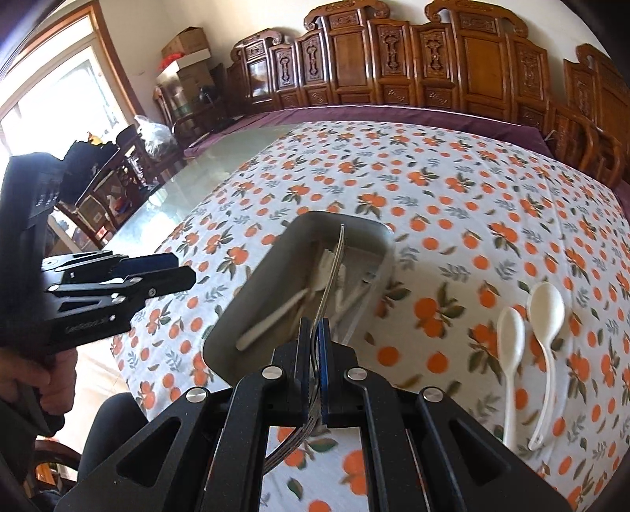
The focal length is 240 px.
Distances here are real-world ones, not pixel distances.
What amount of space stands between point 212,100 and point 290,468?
1994 millimetres

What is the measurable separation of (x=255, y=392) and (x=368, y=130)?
0.633 meters

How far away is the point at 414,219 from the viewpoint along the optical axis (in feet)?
1.025

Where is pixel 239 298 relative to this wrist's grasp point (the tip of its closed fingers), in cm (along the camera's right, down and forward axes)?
(-7.6, -0.3, 10.9)

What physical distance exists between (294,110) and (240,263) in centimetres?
130.5

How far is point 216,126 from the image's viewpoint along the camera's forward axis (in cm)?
149.7

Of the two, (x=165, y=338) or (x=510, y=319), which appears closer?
(x=510, y=319)

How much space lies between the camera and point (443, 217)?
0.302 m

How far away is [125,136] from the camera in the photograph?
800mm

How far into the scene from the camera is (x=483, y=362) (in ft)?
0.582

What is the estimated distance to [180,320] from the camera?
30.3 centimetres

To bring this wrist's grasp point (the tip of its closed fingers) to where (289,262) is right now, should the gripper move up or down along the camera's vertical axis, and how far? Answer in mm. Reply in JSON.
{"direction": "up", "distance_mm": 40}

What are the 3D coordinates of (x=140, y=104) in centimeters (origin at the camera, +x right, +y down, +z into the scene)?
(-148.7, -138.5, 132.7)

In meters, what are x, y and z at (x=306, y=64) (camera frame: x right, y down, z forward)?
(-0.044, -1.222, 1.093)

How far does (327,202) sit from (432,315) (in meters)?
0.241

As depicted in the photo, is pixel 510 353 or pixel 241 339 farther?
pixel 241 339

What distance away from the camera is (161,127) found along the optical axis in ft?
4.539

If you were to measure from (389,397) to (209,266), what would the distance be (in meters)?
0.352

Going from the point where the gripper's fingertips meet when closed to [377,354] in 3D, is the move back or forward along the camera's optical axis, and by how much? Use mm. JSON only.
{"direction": "forward", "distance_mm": 88}

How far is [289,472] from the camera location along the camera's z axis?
16.0cm

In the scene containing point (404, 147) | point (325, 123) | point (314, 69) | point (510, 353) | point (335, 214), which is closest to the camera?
point (510, 353)

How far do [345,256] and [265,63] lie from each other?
1.691 m

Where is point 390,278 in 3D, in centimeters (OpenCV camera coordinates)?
(8.7, 1.4, 26.5)

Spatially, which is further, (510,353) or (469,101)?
(469,101)

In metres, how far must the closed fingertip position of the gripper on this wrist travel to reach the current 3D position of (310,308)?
0.134

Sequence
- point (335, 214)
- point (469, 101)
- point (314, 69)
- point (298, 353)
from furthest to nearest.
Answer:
point (314, 69) → point (469, 101) → point (335, 214) → point (298, 353)

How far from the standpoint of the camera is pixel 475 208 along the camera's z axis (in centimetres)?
29.8
